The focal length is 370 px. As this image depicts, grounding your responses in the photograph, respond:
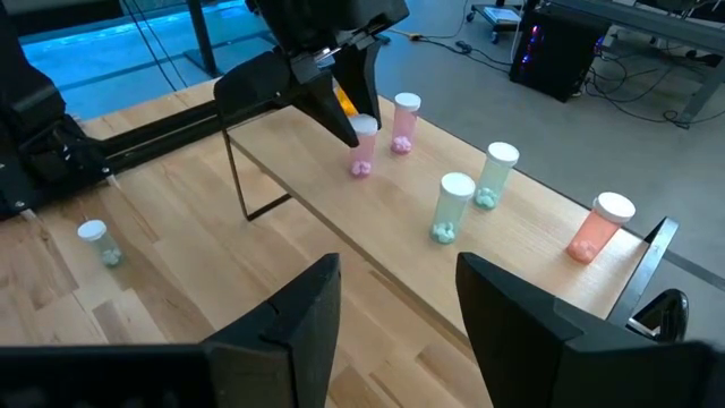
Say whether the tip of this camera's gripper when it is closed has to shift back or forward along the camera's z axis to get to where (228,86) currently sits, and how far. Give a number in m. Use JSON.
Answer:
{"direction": "forward", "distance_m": 0.170}

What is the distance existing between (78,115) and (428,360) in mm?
2636

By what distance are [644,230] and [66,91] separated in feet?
11.280

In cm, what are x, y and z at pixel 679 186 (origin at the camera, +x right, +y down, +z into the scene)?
(166.8, -9.3, 196.4)

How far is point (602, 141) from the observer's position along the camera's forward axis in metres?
2.238

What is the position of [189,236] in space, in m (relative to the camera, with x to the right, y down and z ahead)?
(-0.247, 0.044, 0.500)

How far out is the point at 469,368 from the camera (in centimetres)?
39.4

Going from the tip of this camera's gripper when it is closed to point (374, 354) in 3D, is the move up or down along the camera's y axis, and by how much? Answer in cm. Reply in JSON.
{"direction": "down", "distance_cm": 14.6}

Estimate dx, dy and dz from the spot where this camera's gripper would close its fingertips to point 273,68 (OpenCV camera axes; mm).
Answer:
(-85, -122, 171)

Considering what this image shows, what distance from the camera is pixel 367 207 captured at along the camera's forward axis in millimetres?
347

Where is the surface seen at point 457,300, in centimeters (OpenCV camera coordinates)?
(6.7, 7.5, 28.2)

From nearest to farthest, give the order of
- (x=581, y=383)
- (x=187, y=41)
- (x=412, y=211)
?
1. (x=581, y=383)
2. (x=412, y=211)
3. (x=187, y=41)

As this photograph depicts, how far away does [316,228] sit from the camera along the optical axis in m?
0.524

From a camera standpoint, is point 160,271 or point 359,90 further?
point 160,271

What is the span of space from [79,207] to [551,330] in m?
0.647

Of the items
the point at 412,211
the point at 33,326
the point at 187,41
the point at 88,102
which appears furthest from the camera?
the point at 187,41

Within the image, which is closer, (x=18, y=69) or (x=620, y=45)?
(x=18, y=69)

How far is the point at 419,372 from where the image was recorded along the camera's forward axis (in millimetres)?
388

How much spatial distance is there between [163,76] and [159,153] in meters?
2.385

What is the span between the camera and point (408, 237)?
1.065 ft

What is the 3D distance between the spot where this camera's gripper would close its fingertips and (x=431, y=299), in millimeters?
184

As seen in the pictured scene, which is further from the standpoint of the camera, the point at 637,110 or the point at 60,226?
the point at 637,110

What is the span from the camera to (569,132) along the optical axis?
2.294 metres

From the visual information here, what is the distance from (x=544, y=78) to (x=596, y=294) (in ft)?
8.903

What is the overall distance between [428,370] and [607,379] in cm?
37.6

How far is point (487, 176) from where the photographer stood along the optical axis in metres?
0.336

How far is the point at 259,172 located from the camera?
0.600 meters
